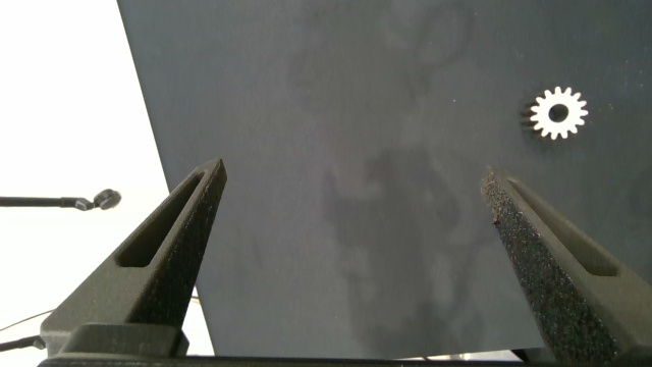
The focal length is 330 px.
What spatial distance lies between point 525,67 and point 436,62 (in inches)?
3.01

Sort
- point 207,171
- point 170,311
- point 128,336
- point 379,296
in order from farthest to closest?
1. point 379,296
2. point 207,171
3. point 170,311
4. point 128,336

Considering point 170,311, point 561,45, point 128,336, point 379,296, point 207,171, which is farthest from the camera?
point 379,296

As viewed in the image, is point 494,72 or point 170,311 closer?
point 170,311

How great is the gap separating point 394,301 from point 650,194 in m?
0.246

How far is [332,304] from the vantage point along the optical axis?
1.187ft

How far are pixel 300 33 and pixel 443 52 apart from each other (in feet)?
0.460

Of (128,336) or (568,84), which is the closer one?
(128,336)

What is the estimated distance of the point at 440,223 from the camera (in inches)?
12.83

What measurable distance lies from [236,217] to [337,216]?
11.5 centimetres

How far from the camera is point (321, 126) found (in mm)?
338

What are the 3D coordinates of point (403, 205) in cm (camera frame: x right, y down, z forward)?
(7.8, 2.2, 33.2)

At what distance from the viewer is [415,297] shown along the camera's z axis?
342mm

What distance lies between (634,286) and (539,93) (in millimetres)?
269

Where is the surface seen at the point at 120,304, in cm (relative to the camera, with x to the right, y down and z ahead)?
(-4.2, 2.5, 6.7)

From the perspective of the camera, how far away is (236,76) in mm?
348

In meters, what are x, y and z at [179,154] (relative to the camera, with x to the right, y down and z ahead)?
(-0.165, -0.033, 0.374)

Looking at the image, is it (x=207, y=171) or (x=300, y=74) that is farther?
(x=300, y=74)

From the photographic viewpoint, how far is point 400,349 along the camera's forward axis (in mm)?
352

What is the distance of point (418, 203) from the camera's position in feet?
1.077

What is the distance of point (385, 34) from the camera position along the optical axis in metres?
0.313

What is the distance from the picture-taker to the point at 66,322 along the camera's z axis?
6.3 centimetres

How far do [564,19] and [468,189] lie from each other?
16.5cm
